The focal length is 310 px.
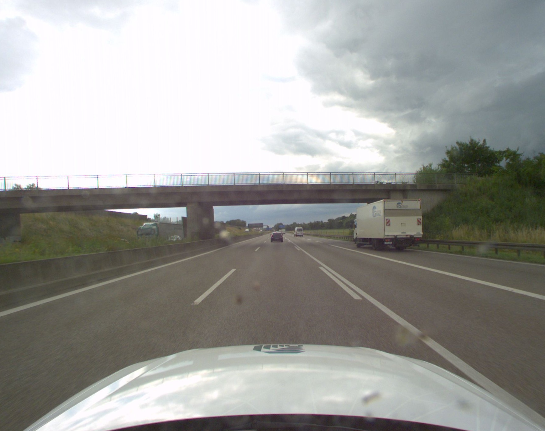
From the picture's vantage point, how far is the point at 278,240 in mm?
41802

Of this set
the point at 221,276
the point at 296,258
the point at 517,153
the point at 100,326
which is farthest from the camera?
the point at 517,153

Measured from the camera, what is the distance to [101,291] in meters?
8.20

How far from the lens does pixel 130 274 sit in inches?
460

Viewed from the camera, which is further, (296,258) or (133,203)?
(133,203)

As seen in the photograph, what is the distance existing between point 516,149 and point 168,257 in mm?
38615

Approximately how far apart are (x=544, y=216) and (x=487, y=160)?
31.4 m

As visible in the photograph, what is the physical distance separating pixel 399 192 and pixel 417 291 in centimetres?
2693

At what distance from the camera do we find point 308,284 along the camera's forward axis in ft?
27.6

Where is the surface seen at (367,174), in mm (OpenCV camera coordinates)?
(10081, -4251, 32745)

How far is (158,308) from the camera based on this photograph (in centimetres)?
620

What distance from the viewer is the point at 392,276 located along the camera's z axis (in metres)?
9.48

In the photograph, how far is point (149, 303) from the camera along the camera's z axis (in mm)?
6553

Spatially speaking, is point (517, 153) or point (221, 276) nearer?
point (221, 276)

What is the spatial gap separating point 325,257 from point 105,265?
1095cm

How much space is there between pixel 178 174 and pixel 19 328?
25.4m

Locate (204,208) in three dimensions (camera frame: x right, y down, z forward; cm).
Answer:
(-738, -75, 3306)

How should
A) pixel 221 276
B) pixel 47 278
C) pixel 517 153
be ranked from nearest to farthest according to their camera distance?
pixel 47 278, pixel 221 276, pixel 517 153

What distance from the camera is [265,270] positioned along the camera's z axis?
38.2ft

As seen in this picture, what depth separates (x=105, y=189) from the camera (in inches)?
1102

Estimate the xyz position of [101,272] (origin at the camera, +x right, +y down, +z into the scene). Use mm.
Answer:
(-5872, 1929, 10422)

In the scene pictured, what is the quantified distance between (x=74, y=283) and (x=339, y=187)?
2668 centimetres

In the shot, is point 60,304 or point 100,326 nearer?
point 100,326
